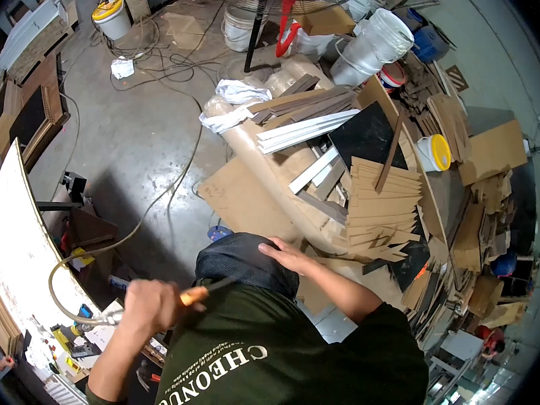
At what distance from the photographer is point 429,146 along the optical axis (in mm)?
1303

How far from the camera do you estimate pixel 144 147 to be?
3.891 feet

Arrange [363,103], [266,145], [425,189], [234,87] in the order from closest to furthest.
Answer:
[266,145]
[234,87]
[425,189]
[363,103]

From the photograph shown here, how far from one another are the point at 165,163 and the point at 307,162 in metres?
0.878

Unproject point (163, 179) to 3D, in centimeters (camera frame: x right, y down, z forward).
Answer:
(-66.4, -14.2, 118.2)

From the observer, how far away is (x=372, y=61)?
1.018 m

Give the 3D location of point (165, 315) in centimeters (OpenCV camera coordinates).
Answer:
(-14.0, 15.5, 22.7)

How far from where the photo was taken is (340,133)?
85.0 centimetres

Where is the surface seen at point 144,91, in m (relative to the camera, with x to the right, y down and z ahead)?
(-0.916, -0.822, 1.165)

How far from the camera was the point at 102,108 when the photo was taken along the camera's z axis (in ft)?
3.651

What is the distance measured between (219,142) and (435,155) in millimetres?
1645

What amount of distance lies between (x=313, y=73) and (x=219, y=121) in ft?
2.272

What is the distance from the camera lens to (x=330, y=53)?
1268mm

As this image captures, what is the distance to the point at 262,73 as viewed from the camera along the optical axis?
4.111 ft

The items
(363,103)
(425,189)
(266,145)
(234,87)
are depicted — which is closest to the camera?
(266,145)

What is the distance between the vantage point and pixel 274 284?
40.9cm

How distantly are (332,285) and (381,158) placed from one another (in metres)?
0.807

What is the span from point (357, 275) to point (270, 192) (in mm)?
702

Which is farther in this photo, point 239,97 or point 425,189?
point 425,189

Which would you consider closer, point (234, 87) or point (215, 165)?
point (234, 87)

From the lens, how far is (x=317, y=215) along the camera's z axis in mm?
1043

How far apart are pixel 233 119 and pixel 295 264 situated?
2.633ft
